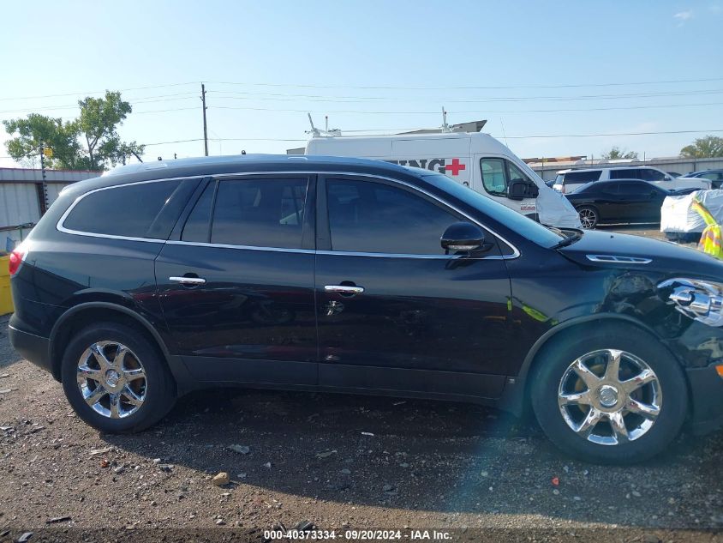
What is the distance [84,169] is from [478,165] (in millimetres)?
53206

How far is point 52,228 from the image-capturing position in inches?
181

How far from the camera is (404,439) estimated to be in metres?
4.13

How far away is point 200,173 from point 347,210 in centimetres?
114

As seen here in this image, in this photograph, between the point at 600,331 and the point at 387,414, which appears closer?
the point at 600,331

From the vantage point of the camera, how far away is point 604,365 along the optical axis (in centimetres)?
361

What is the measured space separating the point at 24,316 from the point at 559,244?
3.90m

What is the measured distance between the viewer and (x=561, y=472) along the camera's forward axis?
362 centimetres

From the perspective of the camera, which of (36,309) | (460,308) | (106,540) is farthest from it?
(36,309)

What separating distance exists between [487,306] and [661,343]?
1.00 meters

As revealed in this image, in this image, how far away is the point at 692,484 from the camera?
339 cm

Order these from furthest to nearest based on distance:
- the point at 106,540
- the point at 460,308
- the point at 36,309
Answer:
the point at 36,309, the point at 460,308, the point at 106,540

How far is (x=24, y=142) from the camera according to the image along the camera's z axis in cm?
5768

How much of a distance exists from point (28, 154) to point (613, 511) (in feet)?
211

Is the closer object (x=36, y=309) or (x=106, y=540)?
(x=106, y=540)

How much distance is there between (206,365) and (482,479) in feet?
6.57

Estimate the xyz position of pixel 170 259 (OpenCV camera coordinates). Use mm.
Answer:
(-1325, -83, 4224)

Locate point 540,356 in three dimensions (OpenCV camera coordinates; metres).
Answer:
(1.09, 0.52, 3.72)

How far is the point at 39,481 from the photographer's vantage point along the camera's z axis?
384cm

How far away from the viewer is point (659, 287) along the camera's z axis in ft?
11.6

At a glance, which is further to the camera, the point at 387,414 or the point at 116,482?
the point at 387,414

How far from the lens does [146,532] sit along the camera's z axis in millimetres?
3229

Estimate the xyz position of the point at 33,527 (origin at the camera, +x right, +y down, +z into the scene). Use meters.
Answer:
(-1.78, 1.39, 3.32)
